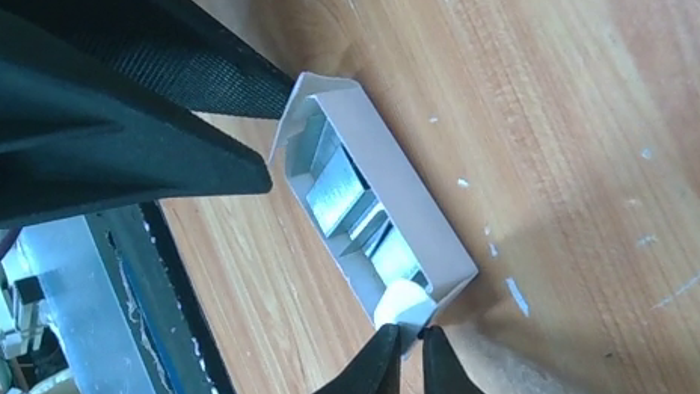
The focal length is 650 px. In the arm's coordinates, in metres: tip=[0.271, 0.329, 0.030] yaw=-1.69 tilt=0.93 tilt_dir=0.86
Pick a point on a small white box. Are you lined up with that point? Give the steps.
Small white box: pixel (392, 242)
Going straight down, the gripper lands at: (449, 321)
Offset right in the image ~ -0.011 m
Offset up in the image ~ 0.019 m
Image right, in the arm's axes = (cos(yaw), sin(yaw)) = (cos(-1.69), sin(-1.69)) = (-0.119, -0.993)
Image up, in the arm's axes = (-sin(yaw), cos(yaw)) = (0.993, -0.119)
Move = offset right * image right + offset up * image up = -0.011 * (-0.119, -0.993) + 0.019 * (0.993, -0.119) = (0.020, 0.009) m
New position = tip + move = (0.271, 0.329) + (0.020, 0.009) = (0.291, 0.338) m
Distance to move = sqrt(0.020**2 + 0.009**2) = 0.022 m
Lined up (within 0.02 m)? 0.022 >= 0.02, so no
